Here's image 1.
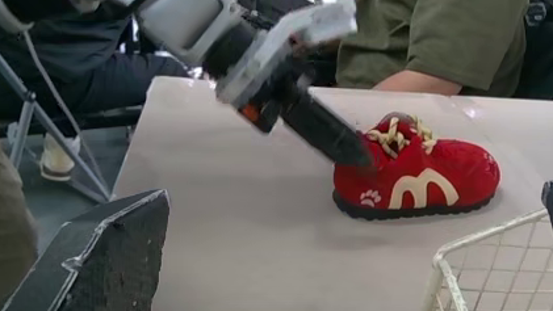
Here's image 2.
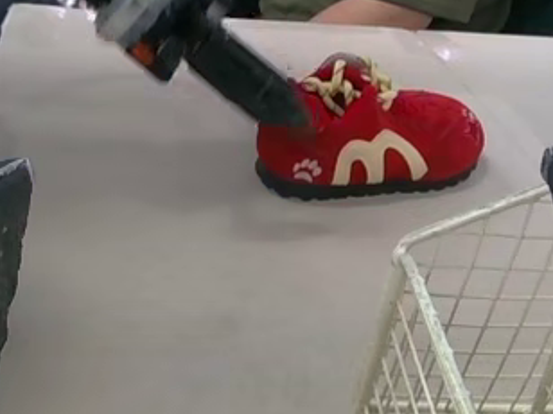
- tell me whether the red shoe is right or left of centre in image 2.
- right
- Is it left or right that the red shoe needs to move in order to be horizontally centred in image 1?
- left
